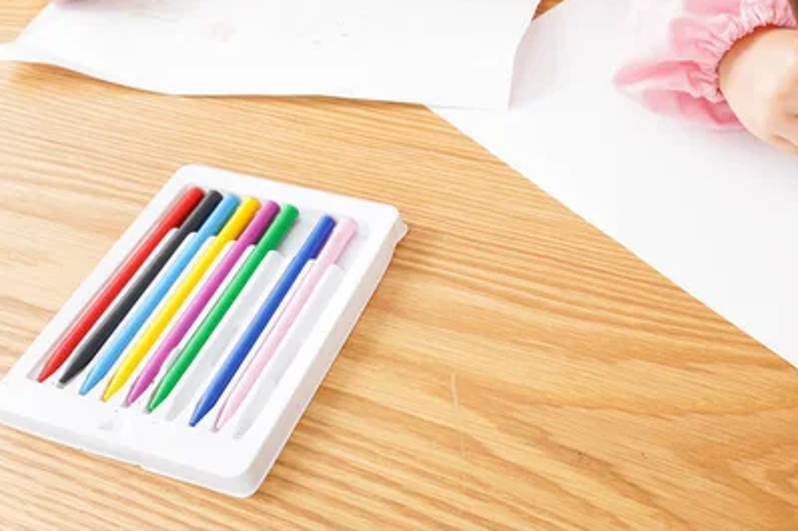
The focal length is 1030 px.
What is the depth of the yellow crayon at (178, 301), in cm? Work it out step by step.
Edge pixels: (255, 198), (101, 396)
Real span ≈ 12.2 cm
Span in the image = √((255 − 101)² + (396 − 198)²) = 251 px
Distance = focal length × real span / span in the image = 1030 × 12.2 / 251 = 50.1 cm
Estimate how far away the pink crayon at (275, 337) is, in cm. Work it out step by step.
Edge pixels: (352, 219), (215, 431)
Real span ≈ 11.9 cm
Span in the image = √((352 − 215)² + (431 − 219)²) = 252 px
Distance = focal length × real span / span in the image = 1030 × 11.9 / 252 = 48.6 cm
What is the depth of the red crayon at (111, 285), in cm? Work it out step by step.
Edge pixels: (199, 186), (35, 379)
Real span ≈ 12.8 cm
Span in the image = √((199 − 35)² + (379 − 186)²) = 253 px
Distance = focal length × real span / span in the image = 1030 × 12.8 / 253 = 52.1 cm
